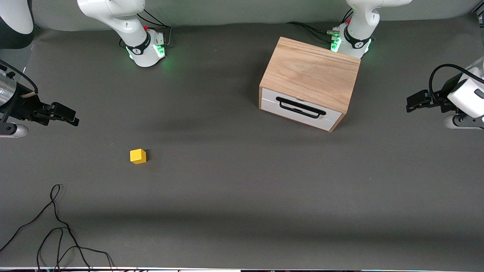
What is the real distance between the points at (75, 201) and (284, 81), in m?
1.003
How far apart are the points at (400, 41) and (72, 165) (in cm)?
168.7
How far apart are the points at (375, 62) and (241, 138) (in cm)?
76.8
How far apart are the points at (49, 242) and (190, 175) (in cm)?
61.5
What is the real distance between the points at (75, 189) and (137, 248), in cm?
38.4
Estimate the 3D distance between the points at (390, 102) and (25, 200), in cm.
167.4
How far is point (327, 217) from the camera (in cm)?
97.7
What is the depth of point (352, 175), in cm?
103.0
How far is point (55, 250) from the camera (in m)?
0.933
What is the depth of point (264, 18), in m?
1.320
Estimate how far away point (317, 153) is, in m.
1.068
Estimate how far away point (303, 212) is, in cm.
98.9
